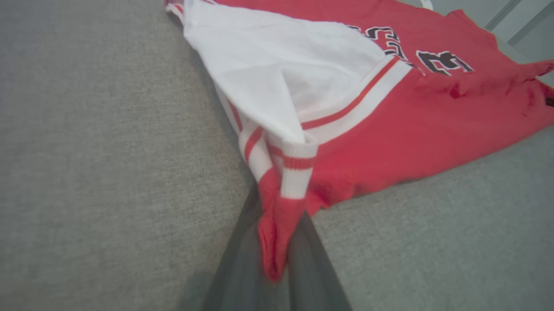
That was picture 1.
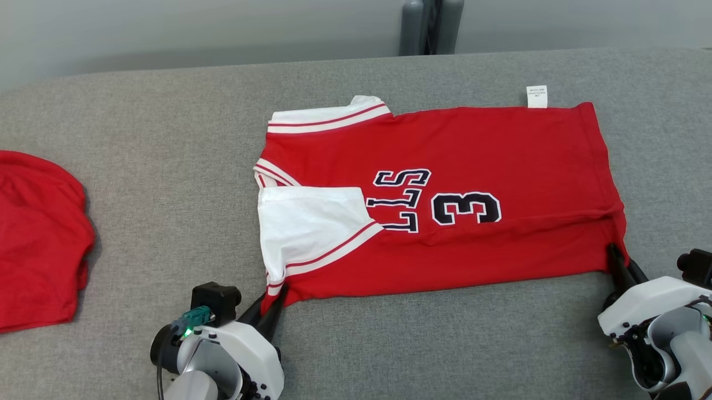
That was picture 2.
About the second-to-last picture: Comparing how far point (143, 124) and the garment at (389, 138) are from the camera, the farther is the garment at (389, 138).
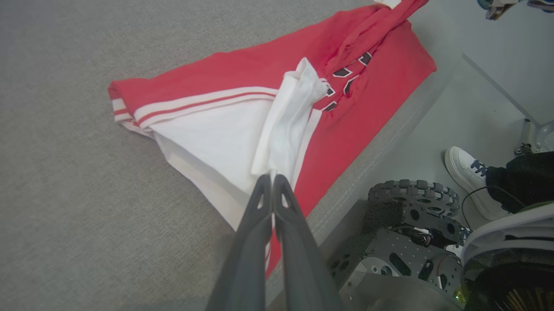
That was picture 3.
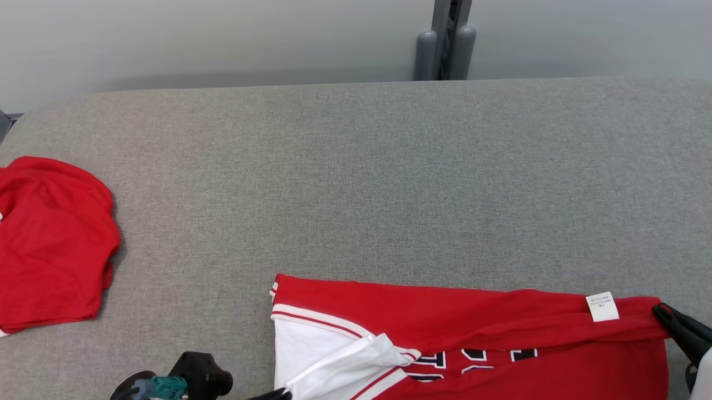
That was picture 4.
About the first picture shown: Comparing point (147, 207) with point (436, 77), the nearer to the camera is point (147, 207).
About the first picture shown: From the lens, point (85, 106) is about 0.10 m away.
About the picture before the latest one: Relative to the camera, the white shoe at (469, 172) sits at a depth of 0.68 m.
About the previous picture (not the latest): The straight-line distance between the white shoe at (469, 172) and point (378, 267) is 0.56 m.
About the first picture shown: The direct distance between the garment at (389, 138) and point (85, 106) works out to 0.16 m.
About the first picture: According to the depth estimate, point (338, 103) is 0.12 m from the camera.
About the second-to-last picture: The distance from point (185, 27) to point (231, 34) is 0.05 m.
